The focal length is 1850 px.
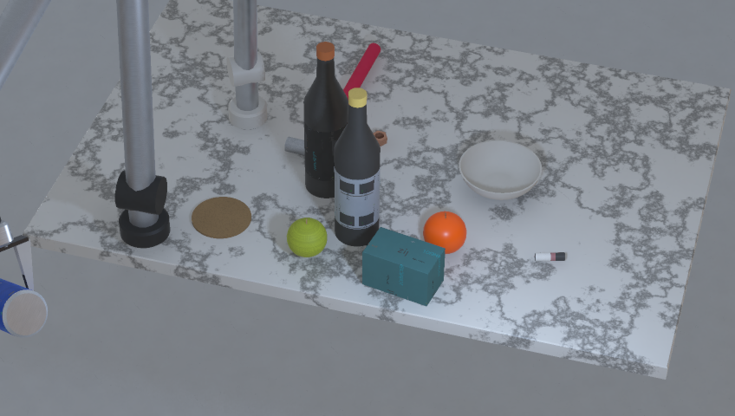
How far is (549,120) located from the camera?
11.127 feet

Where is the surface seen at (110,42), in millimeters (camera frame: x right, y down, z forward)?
(-711, -459, 5116)

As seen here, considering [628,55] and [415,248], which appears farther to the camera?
[628,55]

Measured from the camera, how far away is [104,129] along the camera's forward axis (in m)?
3.36

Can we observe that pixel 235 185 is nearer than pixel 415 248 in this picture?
No

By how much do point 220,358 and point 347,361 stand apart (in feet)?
0.96

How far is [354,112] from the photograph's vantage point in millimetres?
2973

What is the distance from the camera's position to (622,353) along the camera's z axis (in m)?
2.96

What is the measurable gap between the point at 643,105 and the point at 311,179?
26.01 inches

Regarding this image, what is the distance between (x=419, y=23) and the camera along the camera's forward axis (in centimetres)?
518.9

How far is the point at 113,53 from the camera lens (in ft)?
16.66

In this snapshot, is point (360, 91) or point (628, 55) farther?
point (628, 55)

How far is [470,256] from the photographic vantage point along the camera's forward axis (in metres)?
3.12

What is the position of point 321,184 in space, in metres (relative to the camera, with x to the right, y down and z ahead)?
(-0.079, -0.041, 3.207)

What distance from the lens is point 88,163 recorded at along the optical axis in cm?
329.4

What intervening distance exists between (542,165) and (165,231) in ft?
2.25

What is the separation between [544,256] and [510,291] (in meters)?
0.10
